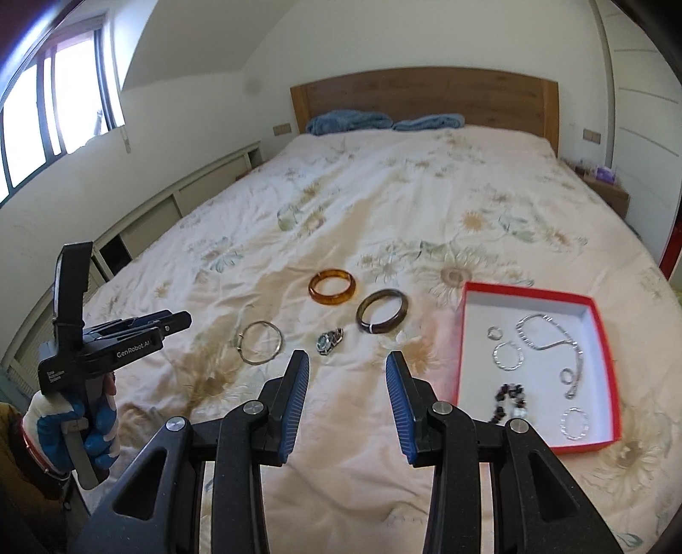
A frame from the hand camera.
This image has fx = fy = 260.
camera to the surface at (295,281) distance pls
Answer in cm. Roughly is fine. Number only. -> 43
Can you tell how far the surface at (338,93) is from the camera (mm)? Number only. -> 1439
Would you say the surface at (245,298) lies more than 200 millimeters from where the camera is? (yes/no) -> Yes.
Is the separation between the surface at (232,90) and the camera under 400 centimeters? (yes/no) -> Yes.
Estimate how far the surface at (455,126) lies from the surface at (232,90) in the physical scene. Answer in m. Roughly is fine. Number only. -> 1.68
